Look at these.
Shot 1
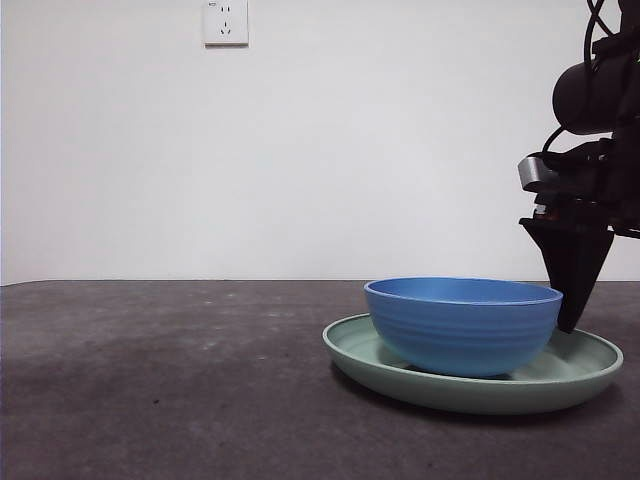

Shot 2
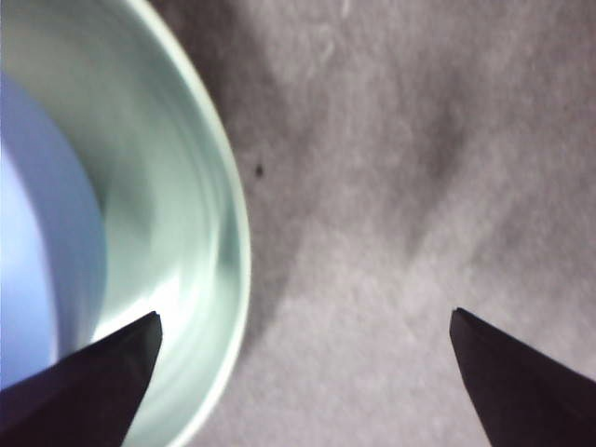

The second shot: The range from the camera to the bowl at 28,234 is 0.083 m.
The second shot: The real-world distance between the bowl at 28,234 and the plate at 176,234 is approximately 0.069 m.
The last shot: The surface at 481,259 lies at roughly 0.142 m from the camera.
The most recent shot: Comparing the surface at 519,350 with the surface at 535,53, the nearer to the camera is the surface at 519,350.
